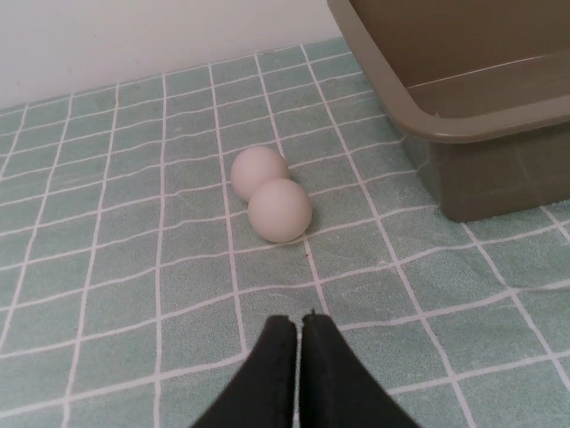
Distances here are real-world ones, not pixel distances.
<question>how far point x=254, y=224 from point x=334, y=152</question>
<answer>10.5 centimeters</answer>
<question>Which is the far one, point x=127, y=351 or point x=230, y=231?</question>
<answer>point x=230, y=231</answer>
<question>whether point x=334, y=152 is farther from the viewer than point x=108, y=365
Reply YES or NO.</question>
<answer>YES</answer>
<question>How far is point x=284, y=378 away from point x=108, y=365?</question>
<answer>23.0 centimeters</answer>
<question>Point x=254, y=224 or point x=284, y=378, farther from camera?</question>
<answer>point x=254, y=224</answer>
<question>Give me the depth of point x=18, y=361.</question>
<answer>30.2 centimeters</answer>
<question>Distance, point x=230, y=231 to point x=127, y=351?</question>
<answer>10.2 centimeters</answer>
